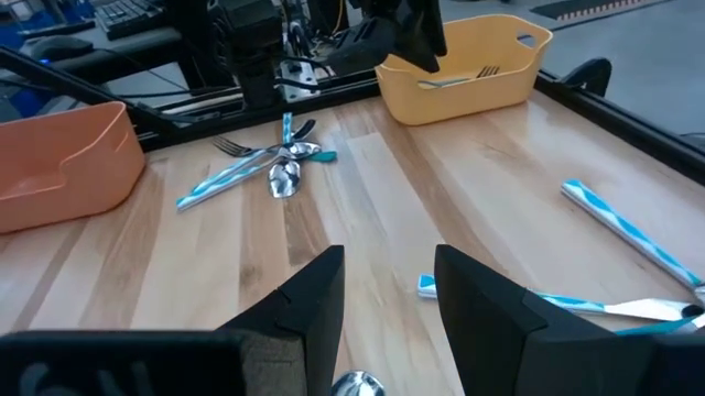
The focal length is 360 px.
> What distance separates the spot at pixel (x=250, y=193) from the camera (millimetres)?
roughly 394 mm
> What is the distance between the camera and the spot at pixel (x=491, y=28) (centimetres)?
roughly 51.2 cm
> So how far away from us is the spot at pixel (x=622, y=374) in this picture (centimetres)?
roughly 4.0 cm
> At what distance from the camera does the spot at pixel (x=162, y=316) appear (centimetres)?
roughly 28.2 cm
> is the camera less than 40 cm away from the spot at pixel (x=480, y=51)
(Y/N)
N
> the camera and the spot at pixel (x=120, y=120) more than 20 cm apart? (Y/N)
Y
